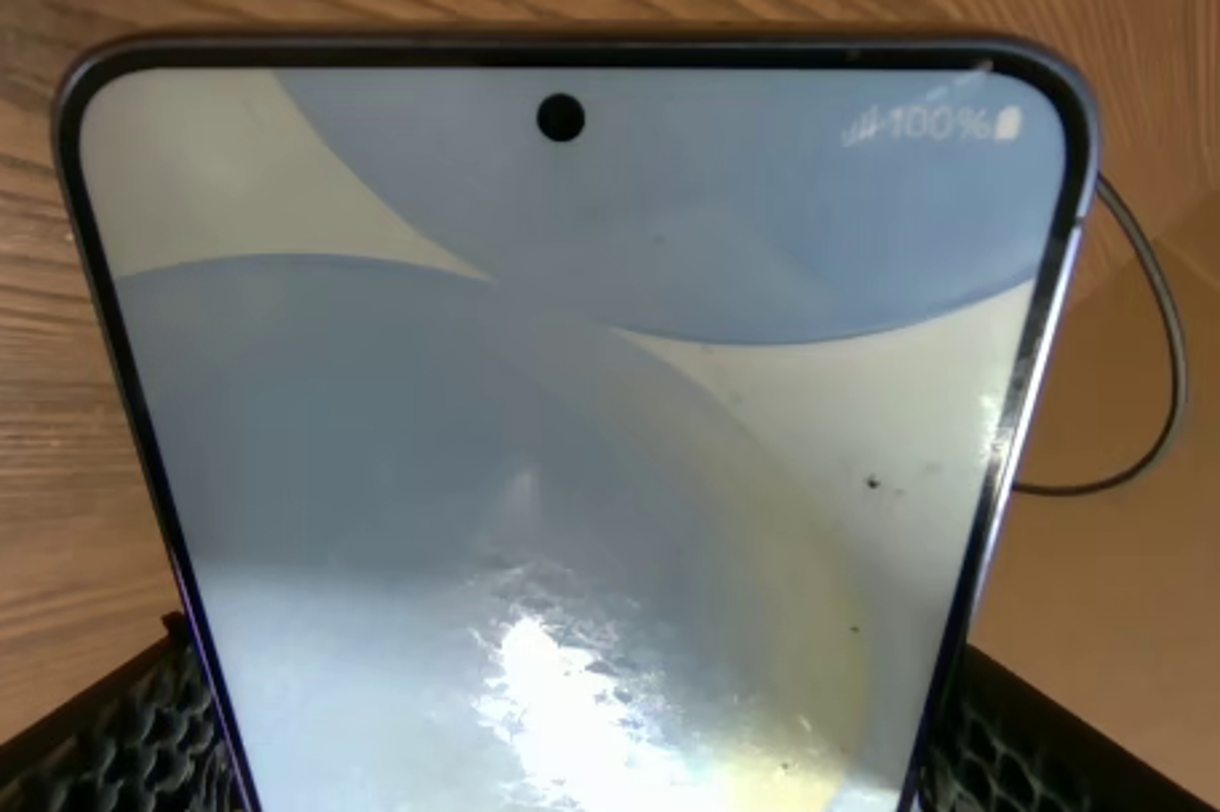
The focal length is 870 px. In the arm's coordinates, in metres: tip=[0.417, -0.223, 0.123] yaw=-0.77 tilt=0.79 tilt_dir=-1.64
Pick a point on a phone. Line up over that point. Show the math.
Phone: at (580, 303)
Going straight down, the gripper lands at: (578, 679)
Gap right in the image ≈ 0.011 m
Gap up in the image ≈ 0.042 m
Image right, in the arm's axes = (cos(yaw), sin(yaw)) = (cos(-0.77), sin(-0.77)) = (0.718, -0.696)
Image up, in the arm's axes = (-sin(yaw), cos(yaw)) = (0.696, 0.718)
Move = gap right × image right + gap up × image up = 0.011 × (0.718, -0.696) + 0.042 × (0.696, 0.718) = (0.037, 0.023) m
Goal = tip + move = (0.417, -0.223) + (0.037, 0.023) = (0.454, -0.200) m
Distance to move = √(0.037² + 0.023²) = 0.044 m
Lined up before the move (within 0.02 m)? 0.044 ≥ 0.02, so no
